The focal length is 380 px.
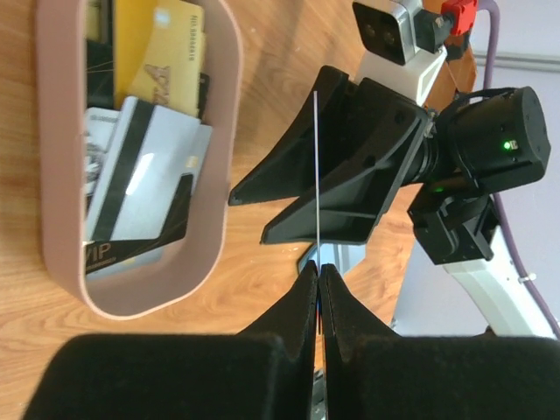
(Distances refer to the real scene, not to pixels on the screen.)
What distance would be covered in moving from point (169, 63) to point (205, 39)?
0.04 metres

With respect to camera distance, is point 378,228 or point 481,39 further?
point 481,39

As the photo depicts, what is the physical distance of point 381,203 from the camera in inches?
9.94

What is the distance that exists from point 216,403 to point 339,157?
0.848 feet

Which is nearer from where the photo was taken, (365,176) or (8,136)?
(8,136)

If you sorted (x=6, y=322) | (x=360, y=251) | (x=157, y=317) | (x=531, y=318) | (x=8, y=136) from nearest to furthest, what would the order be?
(x=8, y=136) → (x=6, y=322) → (x=157, y=317) → (x=531, y=318) → (x=360, y=251)

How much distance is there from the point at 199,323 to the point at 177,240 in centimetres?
10.0

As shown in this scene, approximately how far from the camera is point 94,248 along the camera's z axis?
235 millimetres

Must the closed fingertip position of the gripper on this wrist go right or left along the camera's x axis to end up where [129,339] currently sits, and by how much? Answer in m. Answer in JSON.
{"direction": "left", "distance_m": 0.030}

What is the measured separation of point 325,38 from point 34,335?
1.142 ft

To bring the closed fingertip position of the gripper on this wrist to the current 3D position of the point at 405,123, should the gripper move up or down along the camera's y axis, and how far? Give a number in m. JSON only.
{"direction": "up", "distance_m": 0.073}

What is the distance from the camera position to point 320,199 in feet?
0.77

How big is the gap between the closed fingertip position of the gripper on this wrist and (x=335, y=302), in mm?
55

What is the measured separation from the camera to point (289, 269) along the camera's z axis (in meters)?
0.45

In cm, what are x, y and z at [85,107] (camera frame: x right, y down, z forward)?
(-9.4, -5.0, 19.6)

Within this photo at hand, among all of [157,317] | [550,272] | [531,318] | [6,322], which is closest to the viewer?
[6,322]

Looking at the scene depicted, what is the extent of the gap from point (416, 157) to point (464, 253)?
116mm

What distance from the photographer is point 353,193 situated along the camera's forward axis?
0.817ft

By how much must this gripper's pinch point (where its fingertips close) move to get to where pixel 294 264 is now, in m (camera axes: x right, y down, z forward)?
(0.002, 0.046, 0.313)

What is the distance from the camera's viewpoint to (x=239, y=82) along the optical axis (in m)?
0.25

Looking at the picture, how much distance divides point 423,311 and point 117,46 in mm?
979

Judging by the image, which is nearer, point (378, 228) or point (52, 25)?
point (52, 25)

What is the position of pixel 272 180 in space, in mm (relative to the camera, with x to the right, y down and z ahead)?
(-4, -21, 269)

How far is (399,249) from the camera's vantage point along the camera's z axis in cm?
84.4

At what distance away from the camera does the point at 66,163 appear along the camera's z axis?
18.7 centimetres

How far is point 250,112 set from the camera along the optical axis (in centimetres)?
32.9

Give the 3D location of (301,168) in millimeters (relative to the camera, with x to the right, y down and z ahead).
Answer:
(17, -31, 280)
